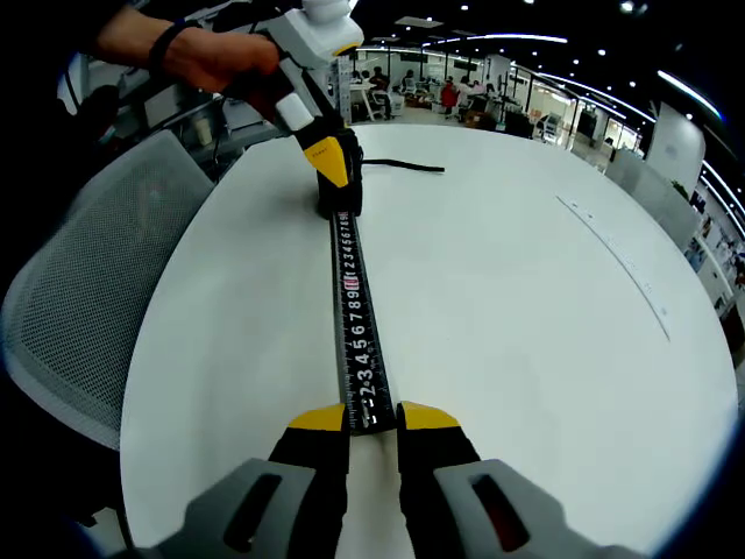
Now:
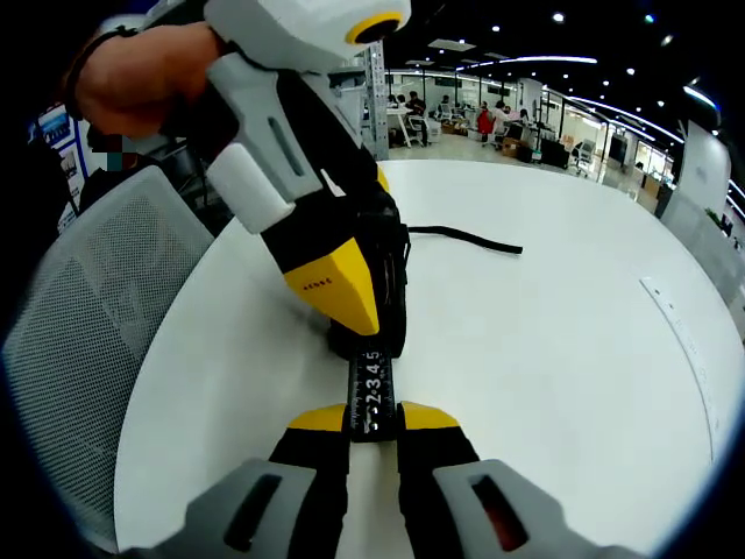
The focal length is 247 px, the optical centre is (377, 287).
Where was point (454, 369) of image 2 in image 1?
[394, 221]
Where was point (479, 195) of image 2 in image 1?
[422, 145]
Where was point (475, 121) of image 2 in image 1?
[439, 95]
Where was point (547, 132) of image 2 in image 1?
[512, 105]
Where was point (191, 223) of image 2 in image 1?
[198, 175]
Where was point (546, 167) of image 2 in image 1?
[509, 135]
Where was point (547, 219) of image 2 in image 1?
[476, 159]
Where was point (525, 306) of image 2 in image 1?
[445, 198]
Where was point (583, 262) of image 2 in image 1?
[501, 182]
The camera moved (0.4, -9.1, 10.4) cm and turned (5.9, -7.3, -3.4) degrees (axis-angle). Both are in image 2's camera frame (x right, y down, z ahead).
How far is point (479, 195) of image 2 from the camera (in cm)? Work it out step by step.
In image 1: (422, 145)
Lens distortion: too large to triangulate
Depth: about 34.1 cm
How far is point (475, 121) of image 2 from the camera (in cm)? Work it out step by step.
In image 1: (439, 95)
Lens distortion: too large to triangulate
Depth: about 421.9 cm
